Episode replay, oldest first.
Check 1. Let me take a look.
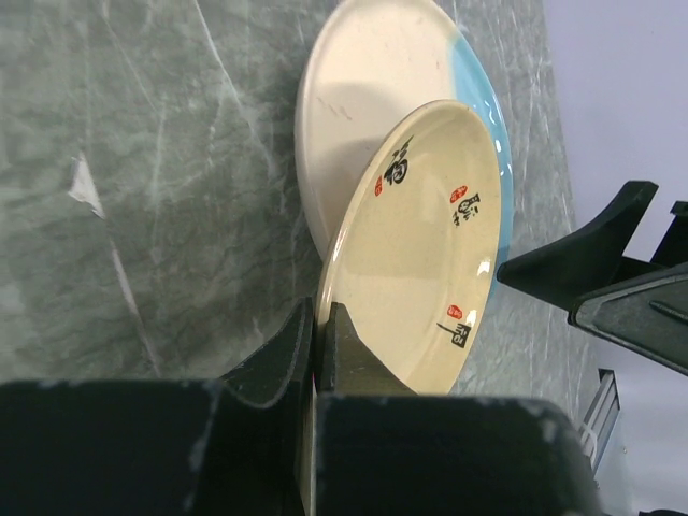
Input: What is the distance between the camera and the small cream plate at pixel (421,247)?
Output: approx. 8.0 in
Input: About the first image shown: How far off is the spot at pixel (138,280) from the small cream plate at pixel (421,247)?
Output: approx. 5.1 in
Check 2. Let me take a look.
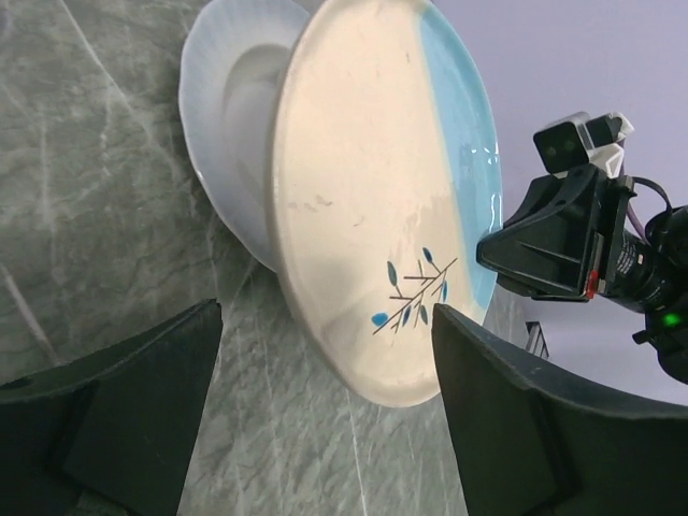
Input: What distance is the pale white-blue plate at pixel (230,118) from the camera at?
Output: approx. 9.7 in
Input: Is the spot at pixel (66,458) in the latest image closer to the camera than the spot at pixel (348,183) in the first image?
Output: yep
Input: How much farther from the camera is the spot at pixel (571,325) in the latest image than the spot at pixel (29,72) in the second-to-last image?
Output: 22.5 in
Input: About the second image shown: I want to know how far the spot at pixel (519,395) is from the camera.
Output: approx. 3.0 in
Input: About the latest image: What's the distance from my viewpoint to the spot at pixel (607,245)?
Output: approx. 11.6 in
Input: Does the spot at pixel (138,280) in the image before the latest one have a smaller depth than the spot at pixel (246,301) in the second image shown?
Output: yep
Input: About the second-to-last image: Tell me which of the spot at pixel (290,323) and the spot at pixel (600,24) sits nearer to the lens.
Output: the spot at pixel (290,323)
